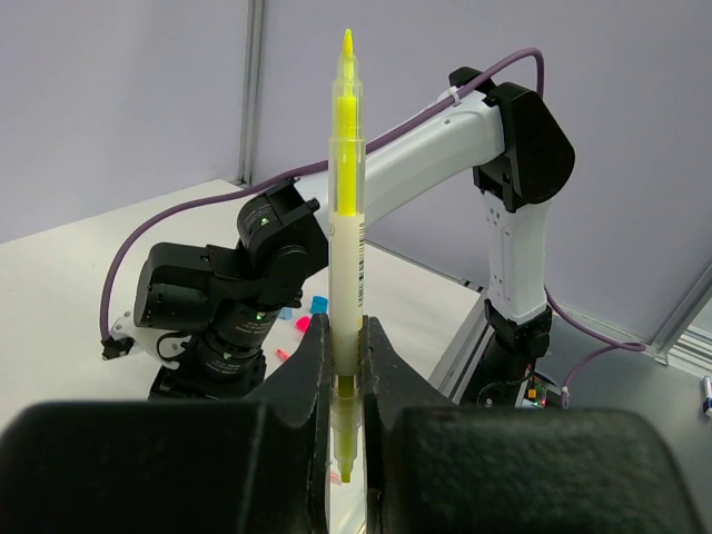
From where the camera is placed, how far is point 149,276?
0.33m

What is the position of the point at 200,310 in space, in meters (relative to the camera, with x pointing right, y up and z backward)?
(-0.126, -0.032, -0.347)

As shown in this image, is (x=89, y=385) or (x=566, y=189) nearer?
(x=89, y=385)

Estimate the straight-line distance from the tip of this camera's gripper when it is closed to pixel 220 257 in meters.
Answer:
0.24

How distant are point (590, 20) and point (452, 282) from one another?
505mm

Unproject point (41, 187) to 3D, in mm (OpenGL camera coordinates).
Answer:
(-547, 145, -743)

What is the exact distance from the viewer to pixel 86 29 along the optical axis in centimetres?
68.9

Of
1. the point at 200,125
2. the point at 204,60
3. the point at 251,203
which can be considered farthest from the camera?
the point at 200,125

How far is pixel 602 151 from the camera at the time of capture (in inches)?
29.69

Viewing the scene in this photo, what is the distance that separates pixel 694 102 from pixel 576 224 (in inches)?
10.05

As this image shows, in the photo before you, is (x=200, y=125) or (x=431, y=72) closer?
(x=431, y=72)

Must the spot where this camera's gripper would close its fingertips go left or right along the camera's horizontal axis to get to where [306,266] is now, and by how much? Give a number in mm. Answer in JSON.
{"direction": "left", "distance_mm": 39}

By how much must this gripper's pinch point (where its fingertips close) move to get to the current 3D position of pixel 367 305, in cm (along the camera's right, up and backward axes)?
(1.9, -4.1, -61.7)

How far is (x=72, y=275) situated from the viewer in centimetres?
68.3

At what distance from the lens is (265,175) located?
1.14 meters

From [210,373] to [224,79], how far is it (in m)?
0.80

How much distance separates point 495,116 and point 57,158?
2.440 feet

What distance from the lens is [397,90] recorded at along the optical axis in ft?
2.90

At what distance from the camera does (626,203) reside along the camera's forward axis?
76.8 centimetres

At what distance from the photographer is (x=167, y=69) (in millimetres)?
845

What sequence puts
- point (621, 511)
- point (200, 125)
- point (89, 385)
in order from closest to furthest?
point (621, 511) → point (89, 385) → point (200, 125)

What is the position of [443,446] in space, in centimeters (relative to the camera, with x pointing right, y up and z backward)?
(0.8, -1.6, -4.0)

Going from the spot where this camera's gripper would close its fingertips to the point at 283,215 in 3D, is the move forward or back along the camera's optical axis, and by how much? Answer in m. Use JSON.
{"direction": "forward", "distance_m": 0.193}

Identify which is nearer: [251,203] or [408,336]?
[251,203]

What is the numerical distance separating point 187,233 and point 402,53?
1.813ft

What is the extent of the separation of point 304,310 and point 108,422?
0.69 meters

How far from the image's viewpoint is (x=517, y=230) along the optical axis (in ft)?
1.50
